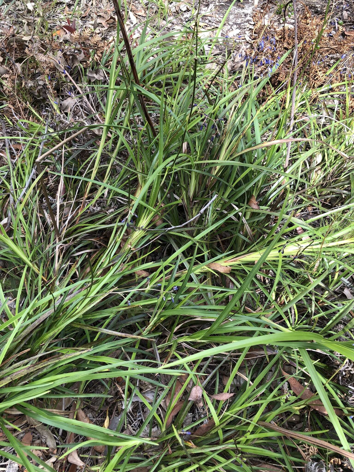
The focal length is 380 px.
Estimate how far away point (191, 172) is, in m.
0.902
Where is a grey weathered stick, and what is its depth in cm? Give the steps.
Location: (33, 169)
Edges: (15, 207), (47, 122)
Size in pixels = √((47 - 15)² + (207 - 122)²) = 91 px
True size ≈ 19.9 cm
Depth = focal length · true size / size in pixels = 380 · 19.9 / 91 = 83.1 cm
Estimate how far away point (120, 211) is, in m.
0.923
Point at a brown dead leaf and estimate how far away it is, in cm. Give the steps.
Location: (308, 395)
Edges: (281, 371), (341, 416)
Size in pixels = √((341 - 281)² + (416 - 371)²) = 75 px
True size ≈ 15.5 cm
Depth = focal length · true size / size in pixels = 380 · 15.5 / 75 = 78.5 cm
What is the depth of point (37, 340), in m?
0.724
